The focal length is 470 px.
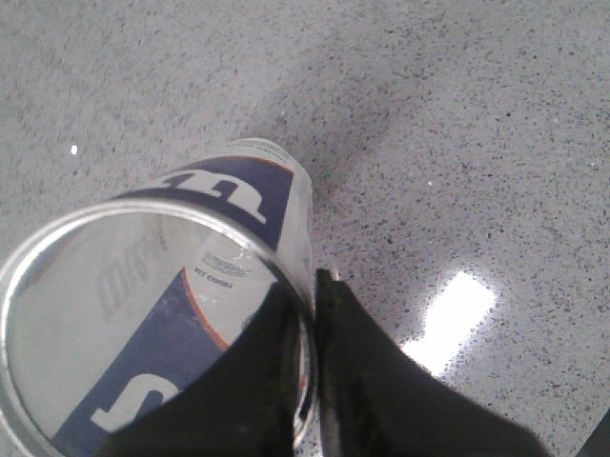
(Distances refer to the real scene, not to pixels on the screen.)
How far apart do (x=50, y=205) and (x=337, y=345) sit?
1.038 ft

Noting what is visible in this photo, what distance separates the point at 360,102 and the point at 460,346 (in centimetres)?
17.0

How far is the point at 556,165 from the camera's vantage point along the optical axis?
0.975 feet

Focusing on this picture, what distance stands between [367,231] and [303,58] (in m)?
0.131

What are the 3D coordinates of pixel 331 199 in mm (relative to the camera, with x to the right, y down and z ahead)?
(17, -5, 312)

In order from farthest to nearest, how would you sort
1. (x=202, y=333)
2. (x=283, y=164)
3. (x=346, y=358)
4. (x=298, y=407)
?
(x=283, y=164) → (x=202, y=333) → (x=298, y=407) → (x=346, y=358)

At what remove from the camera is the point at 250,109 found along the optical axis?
331mm

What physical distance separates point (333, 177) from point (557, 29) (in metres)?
0.177

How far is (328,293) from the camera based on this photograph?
0.109m

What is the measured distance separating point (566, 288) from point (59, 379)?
0.273 metres

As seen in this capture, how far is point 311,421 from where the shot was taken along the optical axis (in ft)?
0.357

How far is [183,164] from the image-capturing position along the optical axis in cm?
33.2

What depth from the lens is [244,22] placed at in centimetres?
34.3

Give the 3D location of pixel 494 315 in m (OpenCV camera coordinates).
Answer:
(0.115, 0.066, 0.287)

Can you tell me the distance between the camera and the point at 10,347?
12.1cm

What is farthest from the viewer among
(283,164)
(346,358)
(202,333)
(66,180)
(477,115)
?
(66,180)

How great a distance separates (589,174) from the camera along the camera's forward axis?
0.293 metres

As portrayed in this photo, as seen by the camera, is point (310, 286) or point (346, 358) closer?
point (346, 358)

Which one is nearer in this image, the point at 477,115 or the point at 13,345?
the point at 13,345

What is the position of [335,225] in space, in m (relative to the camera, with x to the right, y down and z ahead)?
(0.019, 0.012, 0.309)

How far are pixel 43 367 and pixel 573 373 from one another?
0.911ft

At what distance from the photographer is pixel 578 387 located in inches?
10.83
